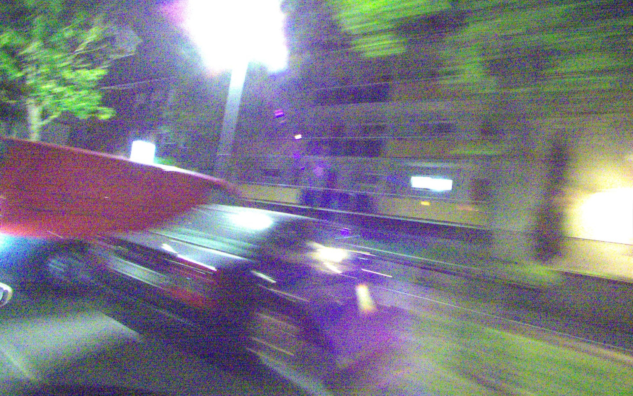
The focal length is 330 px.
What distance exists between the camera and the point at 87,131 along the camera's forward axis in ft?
112

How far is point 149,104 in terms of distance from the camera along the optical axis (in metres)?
25.5

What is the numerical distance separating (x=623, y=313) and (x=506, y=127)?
6903 mm

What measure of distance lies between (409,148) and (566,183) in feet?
22.1

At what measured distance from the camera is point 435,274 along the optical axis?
29.7 feet

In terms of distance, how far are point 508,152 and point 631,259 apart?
1132cm

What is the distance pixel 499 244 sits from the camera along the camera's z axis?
3.03 metres

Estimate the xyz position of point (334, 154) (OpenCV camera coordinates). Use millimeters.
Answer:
(891, -2756, 17733)

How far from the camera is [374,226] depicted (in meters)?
17.9

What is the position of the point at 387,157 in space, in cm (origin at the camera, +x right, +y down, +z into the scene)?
(343, -233, 1614)

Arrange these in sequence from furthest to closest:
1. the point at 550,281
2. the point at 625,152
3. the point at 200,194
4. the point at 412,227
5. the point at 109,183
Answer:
the point at 412,227 > the point at 625,152 > the point at 550,281 > the point at 200,194 > the point at 109,183

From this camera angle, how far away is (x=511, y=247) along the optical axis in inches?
477

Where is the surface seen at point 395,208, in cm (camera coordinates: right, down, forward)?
(375, 6, 1575)

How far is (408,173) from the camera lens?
16866mm

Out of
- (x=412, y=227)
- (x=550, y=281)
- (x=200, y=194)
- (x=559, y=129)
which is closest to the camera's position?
(x=559, y=129)

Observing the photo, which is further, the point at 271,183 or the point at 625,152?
the point at 271,183

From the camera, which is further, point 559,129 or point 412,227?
point 412,227

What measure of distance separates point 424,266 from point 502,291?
197cm

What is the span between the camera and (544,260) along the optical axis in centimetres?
1046

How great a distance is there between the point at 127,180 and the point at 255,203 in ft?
56.8

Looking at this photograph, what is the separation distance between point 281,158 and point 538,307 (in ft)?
49.6

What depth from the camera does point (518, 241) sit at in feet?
39.5
